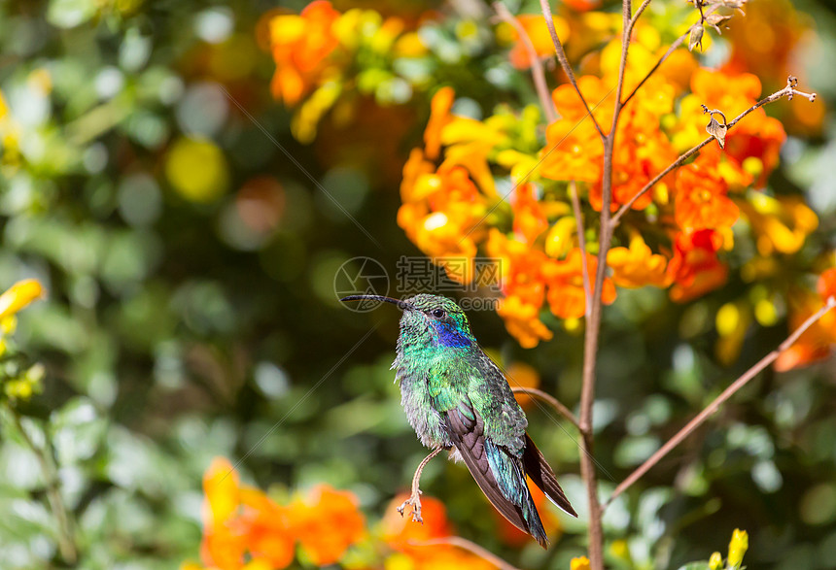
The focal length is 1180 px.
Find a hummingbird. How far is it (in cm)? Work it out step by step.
Pixel: (468, 411)
Edges: (384, 296), (547, 543)
Size in the image = sqrt((547 - 384)**2 + (543 - 296)**2) = 296 px
Real size ~ 10.2 cm
Distance = focal length * real size / size in the image = 1180 * 10.2 / 296 = 40.7 cm
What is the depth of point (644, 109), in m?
0.504
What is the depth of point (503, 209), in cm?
56.7
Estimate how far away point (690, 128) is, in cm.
53.7
